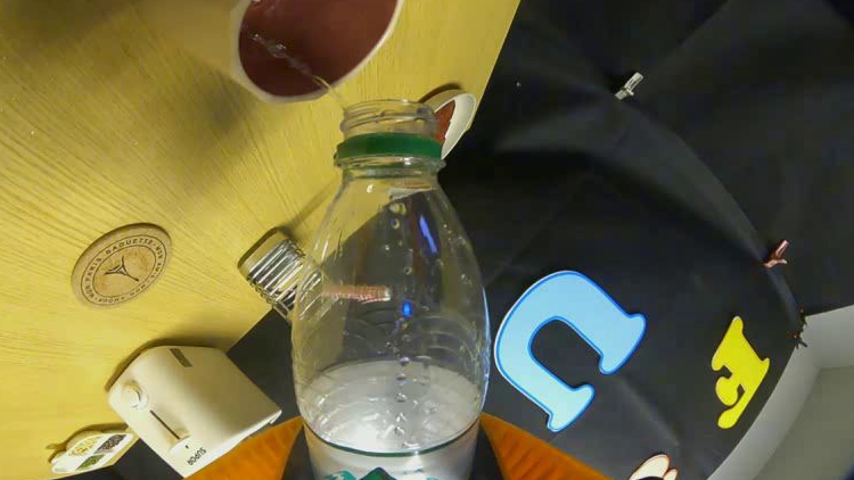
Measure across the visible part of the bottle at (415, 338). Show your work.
Real span ≈ 5.7 cm
Edges: (293, 349), (487, 333)
Span in the image = √((487 − 293)² + (349 − 333)²) = 195 px
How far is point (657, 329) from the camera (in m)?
0.667
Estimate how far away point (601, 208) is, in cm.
74.8
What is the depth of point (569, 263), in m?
0.707
